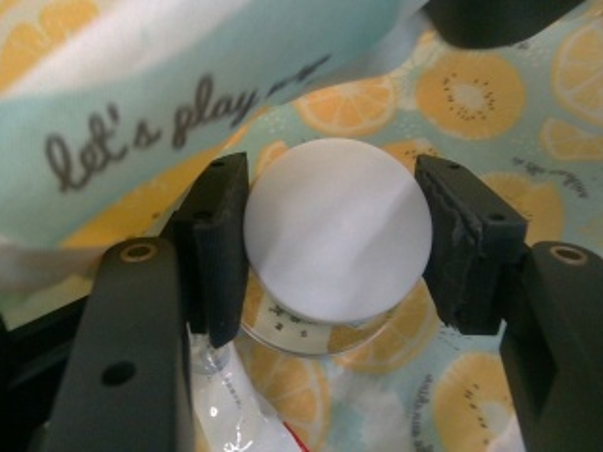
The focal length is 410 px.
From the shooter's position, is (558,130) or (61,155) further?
(558,130)

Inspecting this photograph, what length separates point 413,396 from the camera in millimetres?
144

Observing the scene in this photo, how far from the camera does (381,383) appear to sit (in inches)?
5.65

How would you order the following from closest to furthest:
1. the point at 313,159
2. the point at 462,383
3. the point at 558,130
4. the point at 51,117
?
the point at 51,117
the point at 313,159
the point at 462,383
the point at 558,130

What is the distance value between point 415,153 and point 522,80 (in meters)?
0.063

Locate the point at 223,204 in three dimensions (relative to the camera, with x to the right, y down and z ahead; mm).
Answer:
(-15, -4, 76)

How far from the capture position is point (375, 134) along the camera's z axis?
186mm

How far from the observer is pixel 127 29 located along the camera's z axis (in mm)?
62

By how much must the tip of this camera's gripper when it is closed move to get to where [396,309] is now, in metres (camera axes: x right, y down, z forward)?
(0.030, 0.036, 0.043)

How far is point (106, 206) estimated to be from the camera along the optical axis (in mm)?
78

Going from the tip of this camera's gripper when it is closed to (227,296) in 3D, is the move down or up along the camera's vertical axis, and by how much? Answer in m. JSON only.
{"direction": "down", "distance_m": 0.018}

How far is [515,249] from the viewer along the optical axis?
0.246ft

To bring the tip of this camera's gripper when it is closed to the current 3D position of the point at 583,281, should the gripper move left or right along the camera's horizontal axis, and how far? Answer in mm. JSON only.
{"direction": "right", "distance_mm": 41}

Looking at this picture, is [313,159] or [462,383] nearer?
[313,159]

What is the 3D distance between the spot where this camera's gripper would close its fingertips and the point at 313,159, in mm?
24

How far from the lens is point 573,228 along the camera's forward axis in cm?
15.5

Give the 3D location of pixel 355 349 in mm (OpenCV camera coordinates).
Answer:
(19, 44, 145)

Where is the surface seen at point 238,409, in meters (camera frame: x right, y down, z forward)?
(-0.021, 0.060, 0.134)

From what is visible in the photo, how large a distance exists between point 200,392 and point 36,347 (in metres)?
0.079

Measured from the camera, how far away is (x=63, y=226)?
75mm

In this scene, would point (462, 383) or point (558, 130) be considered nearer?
point (462, 383)

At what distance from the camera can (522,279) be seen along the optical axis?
74mm

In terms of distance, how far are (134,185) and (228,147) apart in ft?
0.358

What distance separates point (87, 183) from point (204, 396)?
0.294 ft

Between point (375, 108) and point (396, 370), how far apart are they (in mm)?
116

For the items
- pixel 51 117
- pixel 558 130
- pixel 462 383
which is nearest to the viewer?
pixel 51 117

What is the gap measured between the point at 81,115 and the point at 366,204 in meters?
0.053
